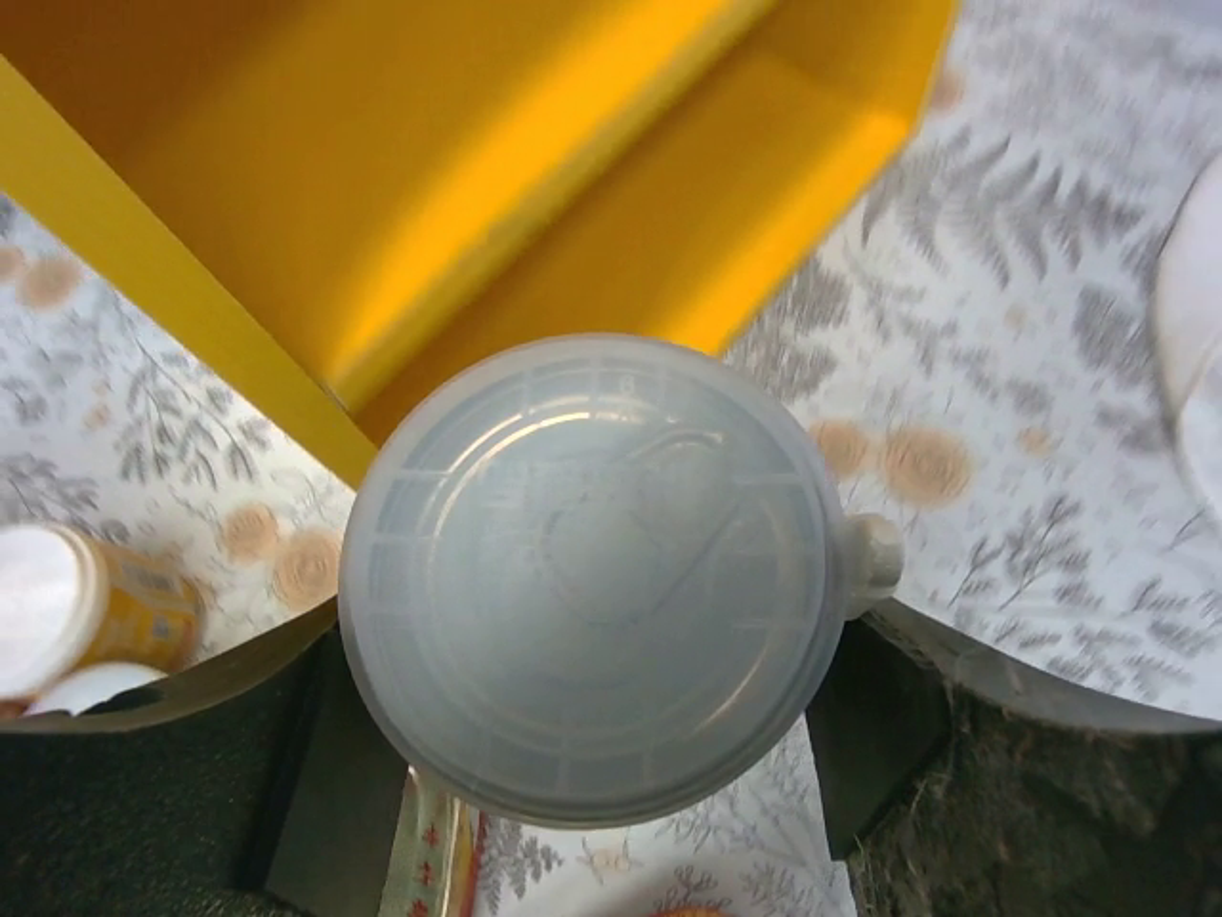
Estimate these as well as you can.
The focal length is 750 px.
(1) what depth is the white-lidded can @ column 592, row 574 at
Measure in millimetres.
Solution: 92 mm
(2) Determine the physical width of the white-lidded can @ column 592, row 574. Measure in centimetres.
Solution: 6.5 cm
